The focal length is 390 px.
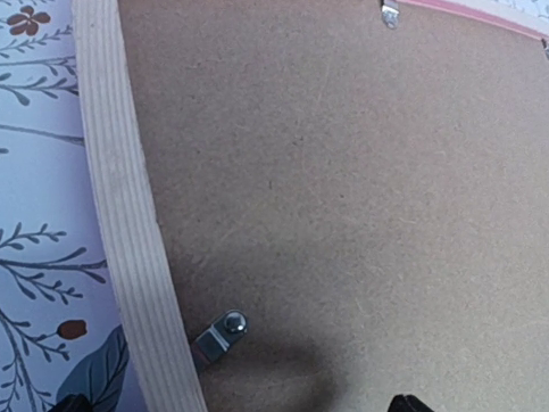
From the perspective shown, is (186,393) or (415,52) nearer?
(186,393)

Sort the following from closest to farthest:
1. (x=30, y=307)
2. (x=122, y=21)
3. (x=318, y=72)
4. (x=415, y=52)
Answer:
(x=30, y=307)
(x=122, y=21)
(x=318, y=72)
(x=415, y=52)

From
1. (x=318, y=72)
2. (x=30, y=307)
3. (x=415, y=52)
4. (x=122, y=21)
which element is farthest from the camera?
(x=415, y=52)

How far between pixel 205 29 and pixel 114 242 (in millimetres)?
80

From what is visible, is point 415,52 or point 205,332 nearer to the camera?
point 205,332

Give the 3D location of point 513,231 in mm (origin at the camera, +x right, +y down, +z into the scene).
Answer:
(120, 11, 169)

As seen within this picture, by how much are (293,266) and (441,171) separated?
8.1 centimetres

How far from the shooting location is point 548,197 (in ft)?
0.632

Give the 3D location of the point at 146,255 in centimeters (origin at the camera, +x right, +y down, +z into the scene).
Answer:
(-3.3, 1.3, 9.7)

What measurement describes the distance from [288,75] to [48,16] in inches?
3.47

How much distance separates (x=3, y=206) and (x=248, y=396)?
0.091 metres

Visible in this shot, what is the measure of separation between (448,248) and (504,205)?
51 mm

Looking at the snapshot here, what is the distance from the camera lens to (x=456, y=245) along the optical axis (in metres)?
0.149

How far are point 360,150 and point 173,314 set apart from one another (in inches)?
3.42

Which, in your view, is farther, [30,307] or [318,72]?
[318,72]

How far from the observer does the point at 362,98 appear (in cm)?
14.4

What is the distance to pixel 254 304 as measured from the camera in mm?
113

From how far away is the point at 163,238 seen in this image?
0.106 metres

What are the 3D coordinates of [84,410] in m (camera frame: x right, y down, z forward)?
(-0.049, 0.054, 0.083)

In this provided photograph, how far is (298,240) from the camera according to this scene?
122 millimetres

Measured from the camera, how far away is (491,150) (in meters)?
0.173

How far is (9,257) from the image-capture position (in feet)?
0.295

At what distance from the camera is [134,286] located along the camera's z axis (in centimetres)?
9.4
